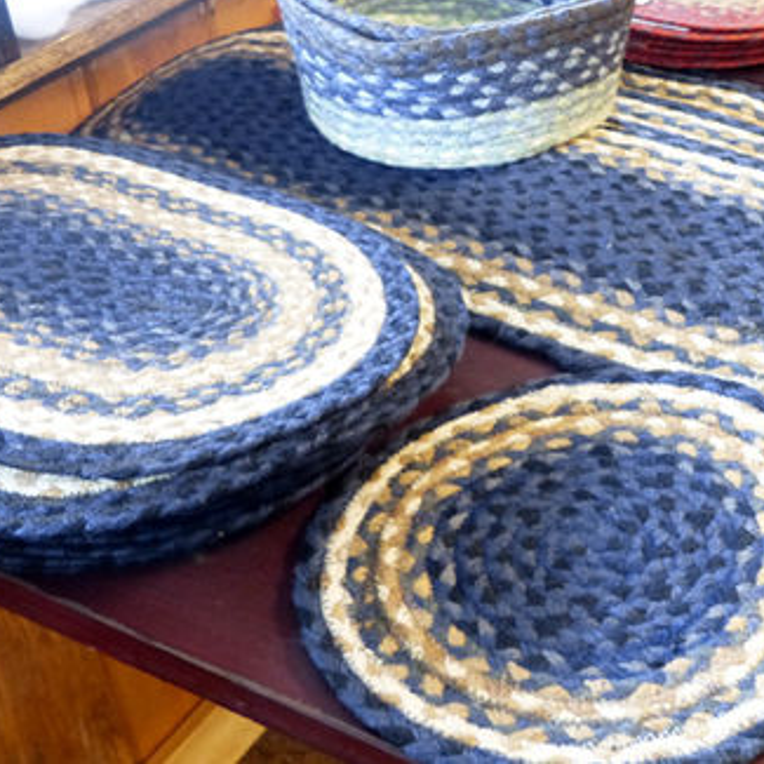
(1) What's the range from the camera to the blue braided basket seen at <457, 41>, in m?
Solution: 1.95 m
